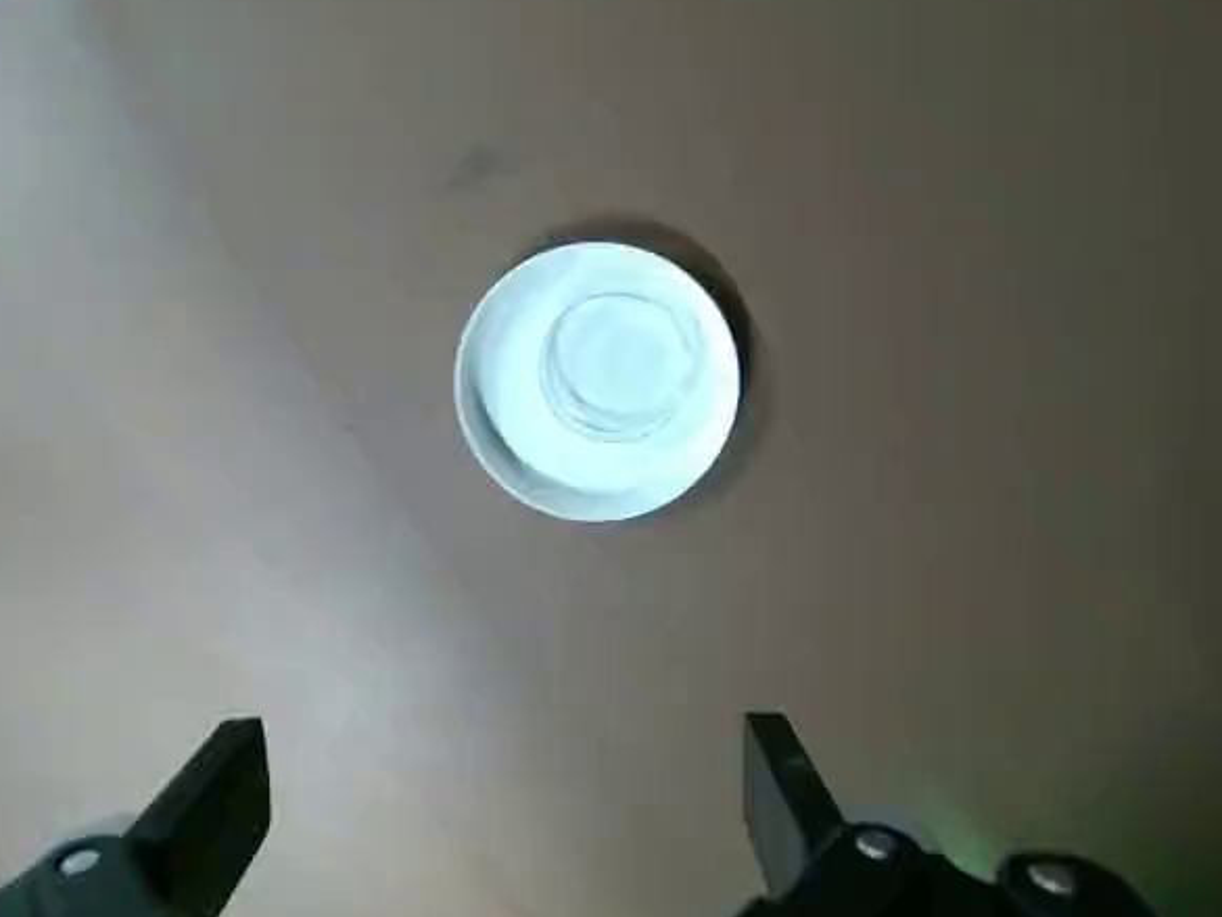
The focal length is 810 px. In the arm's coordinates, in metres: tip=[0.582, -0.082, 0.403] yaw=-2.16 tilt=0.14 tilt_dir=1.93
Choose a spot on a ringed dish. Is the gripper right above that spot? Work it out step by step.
Ringed dish: at (600, 379)
Going straight down, the gripper lands at: (592, 388)
Offset right in the picture ≈ 0.006 m
Offset up in the picture ≈ 0.006 m
Picture right, in the arm's axes = (cos(yaw), sin(yaw)) = (cos(-2.16), sin(-2.16)) = (-0.556, -0.831)
Picture up, in the arm's axes = (-sin(yaw), cos(yaw)) = (0.831, -0.556)
Move = offset right × picture right + offset up × picture up = 0.006 × (-0.556, -0.831) + 0.006 × (0.831, -0.556) = (0.002, -0.008) m
Target = tip + move = (0.582, -0.082) + (0.002, -0.008) = (0.584, -0.090) m
Length of the move = √(0.002² + (-0.008)²) = 0.008 m
Lined up (within 0.02 m)? 0.008 < 0.02, so yes
